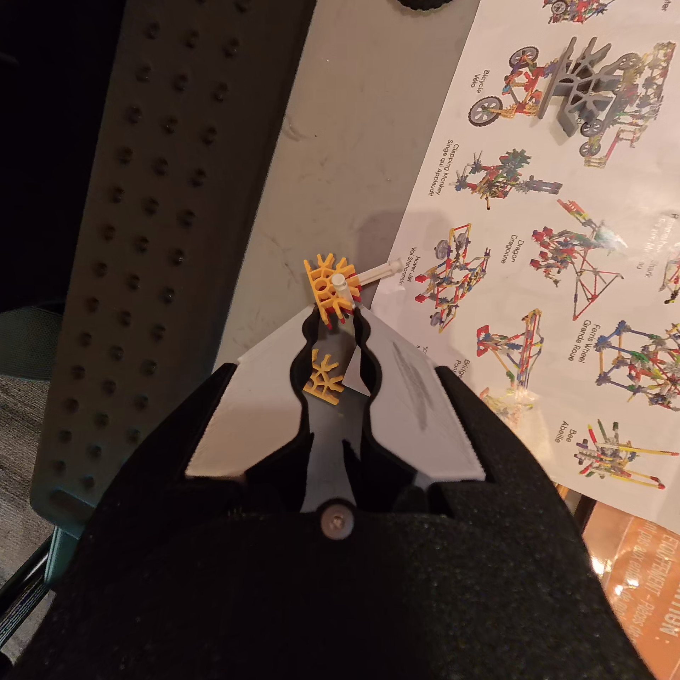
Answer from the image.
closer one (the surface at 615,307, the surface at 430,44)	The surface at 615,307.
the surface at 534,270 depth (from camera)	5 inches.
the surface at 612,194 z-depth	5 inches.
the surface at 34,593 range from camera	9 inches.
